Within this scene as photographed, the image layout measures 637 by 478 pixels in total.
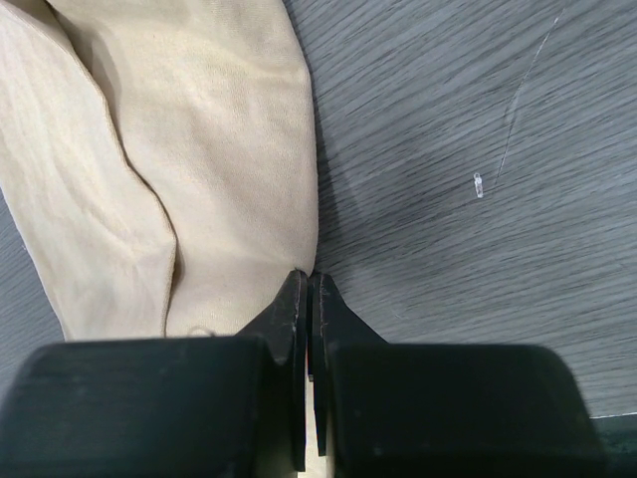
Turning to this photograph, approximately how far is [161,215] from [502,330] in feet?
0.52

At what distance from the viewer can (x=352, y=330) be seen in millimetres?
89

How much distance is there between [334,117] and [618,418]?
0.15m

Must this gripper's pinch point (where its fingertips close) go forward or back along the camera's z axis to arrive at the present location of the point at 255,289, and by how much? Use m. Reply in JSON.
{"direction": "forward", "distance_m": 0.029}

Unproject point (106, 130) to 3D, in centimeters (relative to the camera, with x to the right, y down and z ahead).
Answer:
(-10.4, -5.2, 18.8)

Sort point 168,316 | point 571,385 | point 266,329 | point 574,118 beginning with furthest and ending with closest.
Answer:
point 168,316 → point 574,118 → point 266,329 → point 571,385

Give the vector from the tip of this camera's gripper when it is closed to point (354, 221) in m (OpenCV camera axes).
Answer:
(0.017, -0.025, 0.008)

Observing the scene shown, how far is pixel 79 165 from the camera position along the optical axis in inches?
8.05

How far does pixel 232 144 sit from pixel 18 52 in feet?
0.44

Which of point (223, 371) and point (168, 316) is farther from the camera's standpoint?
point (168, 316)

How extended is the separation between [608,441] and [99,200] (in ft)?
0.82

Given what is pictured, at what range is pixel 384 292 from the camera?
0.525 ft

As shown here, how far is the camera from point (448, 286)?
148mm

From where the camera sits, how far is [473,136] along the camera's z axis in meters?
0.13

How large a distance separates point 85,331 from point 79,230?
0.224ft

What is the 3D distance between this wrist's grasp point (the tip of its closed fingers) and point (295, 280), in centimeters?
1.9

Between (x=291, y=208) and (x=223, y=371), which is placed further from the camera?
(x=291, y=208)

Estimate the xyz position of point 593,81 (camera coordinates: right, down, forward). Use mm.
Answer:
(81, -47, 114)

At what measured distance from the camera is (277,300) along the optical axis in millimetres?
109

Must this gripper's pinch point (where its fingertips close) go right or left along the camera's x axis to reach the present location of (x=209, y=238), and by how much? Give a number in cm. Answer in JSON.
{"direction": "left", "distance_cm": 4.8}

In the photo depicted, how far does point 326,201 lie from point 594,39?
0.328 feet

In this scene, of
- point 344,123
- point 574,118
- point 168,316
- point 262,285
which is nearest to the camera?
point 574,118

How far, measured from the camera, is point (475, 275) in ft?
0.47

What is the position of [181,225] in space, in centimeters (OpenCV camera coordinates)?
(-6.6, -0.6, 18.6)

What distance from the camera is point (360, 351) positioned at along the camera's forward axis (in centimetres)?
3.4

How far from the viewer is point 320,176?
0.518 feet
